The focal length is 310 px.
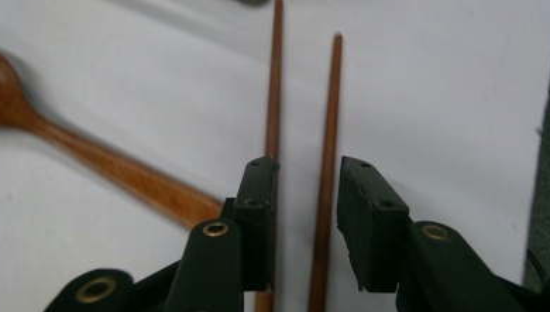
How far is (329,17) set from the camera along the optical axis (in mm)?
168

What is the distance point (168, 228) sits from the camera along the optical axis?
0.409 ft

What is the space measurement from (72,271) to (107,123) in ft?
0.210

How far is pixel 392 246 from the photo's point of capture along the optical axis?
2.86 inches

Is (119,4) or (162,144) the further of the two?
(119,4)

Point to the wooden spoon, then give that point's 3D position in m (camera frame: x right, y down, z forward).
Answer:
[83,148], at (-0.081, -0.003, 0.129)

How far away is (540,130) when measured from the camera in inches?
5.70

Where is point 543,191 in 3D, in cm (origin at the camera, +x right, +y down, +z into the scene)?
(69.4, 9.1, 78.2)

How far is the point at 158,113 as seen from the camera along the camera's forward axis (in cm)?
14.3

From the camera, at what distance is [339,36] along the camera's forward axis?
0.163m

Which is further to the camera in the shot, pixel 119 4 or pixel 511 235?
pixel 119 4

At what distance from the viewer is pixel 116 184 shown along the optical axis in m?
0.129

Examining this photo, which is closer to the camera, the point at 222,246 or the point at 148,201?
the point at 222,246

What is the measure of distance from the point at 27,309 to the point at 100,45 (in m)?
0.121

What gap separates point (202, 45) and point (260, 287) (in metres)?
0.126

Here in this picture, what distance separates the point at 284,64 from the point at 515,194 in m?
0.121

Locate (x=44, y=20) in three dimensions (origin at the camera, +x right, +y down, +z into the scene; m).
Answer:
(-0.122, -0.072, 0.162)

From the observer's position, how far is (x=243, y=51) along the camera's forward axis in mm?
158
